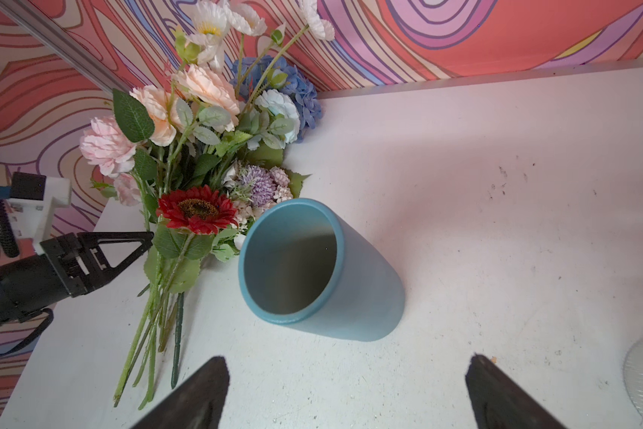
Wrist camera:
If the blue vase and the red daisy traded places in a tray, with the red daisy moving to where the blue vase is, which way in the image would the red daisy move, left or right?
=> Right
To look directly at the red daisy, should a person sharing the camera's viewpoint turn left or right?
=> Left
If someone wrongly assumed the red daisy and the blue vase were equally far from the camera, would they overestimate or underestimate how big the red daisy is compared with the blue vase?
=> Underestimate
